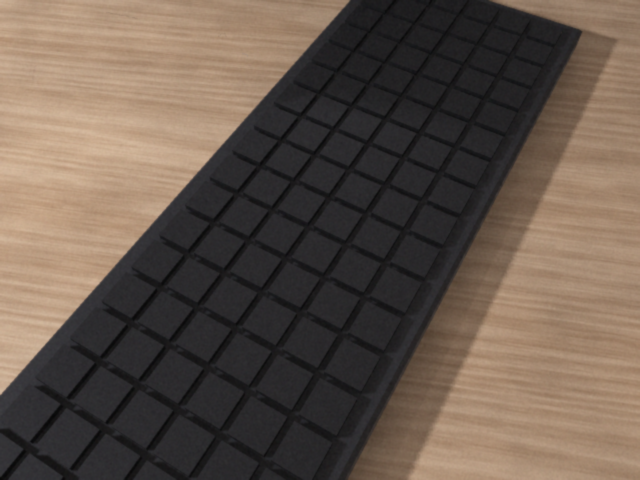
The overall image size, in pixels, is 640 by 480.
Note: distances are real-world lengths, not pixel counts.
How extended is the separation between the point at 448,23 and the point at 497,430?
22.7 centimetres

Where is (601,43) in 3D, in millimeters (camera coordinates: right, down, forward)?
(167, -116, 368)

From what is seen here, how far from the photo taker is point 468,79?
1.073 feet

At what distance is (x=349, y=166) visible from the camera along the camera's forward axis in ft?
0.972

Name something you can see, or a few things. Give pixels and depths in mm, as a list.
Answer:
- keyboard (294, 259): 267 mm

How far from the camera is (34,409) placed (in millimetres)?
230

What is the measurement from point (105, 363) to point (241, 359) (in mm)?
54

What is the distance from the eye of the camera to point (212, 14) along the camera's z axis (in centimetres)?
38.6

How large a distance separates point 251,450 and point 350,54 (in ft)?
0.712

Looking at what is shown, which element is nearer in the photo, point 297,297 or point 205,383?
point 205,383

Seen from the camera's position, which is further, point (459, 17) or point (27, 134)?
point (459, 17)

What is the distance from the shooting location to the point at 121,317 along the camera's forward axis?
10.02 inches

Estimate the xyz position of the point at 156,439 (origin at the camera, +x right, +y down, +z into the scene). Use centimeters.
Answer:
(-6.0, 7.3, 22.7)

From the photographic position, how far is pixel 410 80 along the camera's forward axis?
1.075 feet

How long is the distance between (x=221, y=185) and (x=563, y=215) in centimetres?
16.4

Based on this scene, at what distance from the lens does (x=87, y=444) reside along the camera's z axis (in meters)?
0.223

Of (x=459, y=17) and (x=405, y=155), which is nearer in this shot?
(x=405, y=155)

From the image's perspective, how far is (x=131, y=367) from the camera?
23.9 centimetres
